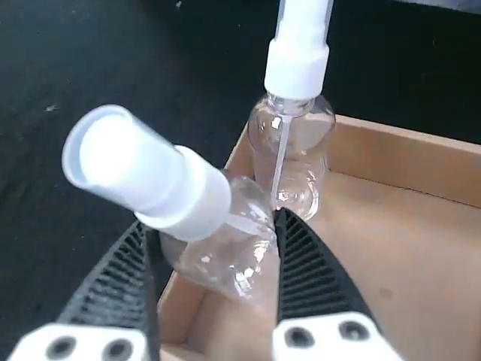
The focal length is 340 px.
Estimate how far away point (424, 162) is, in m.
0.200
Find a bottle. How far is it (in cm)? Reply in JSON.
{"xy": [213, 219], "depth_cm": 10.5}
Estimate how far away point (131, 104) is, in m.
0.298
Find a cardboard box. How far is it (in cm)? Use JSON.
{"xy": [398, 218], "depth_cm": 21.4}
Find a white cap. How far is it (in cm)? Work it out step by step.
Pixel: (297, 56)
Edge pixels: (270, 44), (329, 52)
Size in pixels = √((329 − 270)² + (52 − 44)²) = 60 px
Real size ≈ 2.2 cm
Depth = focal length × real size ÷ size in pixels = 340 × 2.2 ÷ 60 = 12.5 cm
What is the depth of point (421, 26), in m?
0.288
